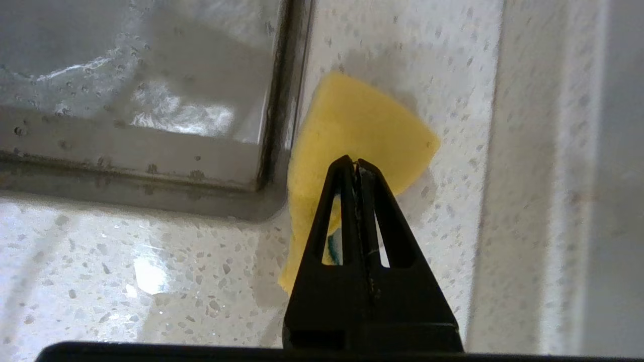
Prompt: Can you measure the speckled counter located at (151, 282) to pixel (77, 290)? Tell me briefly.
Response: It comes to 28 millimeters.

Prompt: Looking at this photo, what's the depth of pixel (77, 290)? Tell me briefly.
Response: Approximately 127 millimeters.

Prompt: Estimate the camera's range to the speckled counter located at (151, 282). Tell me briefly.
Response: Depth: 132 millimeters.

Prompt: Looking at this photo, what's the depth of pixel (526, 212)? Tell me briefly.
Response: 140 millimeters or so.

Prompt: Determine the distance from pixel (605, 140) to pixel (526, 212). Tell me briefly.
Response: Estimated: 40 millimeters.

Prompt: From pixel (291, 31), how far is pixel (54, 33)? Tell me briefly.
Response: It's about 103 millimeters.

